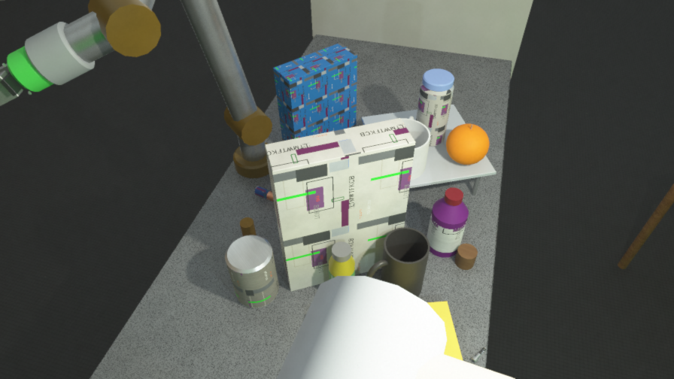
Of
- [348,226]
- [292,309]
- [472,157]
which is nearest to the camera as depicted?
[348,226]

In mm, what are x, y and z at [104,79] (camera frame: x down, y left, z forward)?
(-581, 1224, 2529)

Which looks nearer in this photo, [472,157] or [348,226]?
[348,226]

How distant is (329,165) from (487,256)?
395 mm

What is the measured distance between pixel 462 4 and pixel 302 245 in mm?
861

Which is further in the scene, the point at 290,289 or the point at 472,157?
the point at 472,157

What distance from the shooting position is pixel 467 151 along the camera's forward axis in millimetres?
875

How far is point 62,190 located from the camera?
1.961 metres

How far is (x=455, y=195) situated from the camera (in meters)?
0.791

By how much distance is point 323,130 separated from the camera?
3.377 feet

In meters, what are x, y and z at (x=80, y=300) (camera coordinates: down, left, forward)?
(0.371, 0.858, 1.602)

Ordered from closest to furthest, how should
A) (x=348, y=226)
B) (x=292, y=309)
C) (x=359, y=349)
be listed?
(x=359, y=349)
(x=348, y=226)
(x=292, y=309)

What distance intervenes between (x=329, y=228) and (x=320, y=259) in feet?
0.246

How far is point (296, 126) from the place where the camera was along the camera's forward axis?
974 mm

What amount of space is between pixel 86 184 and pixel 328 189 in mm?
1665

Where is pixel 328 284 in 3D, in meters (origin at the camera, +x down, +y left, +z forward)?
(0.056, 0.005, 0.285)

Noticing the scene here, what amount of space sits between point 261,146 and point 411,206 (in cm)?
33.1

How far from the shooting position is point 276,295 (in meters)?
0.814

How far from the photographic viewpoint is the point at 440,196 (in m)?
0.975

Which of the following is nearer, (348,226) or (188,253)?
(348,226)

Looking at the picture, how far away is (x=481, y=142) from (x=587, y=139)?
60.07 inches

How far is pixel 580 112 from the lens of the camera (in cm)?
227.0

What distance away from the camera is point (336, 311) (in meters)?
0.261
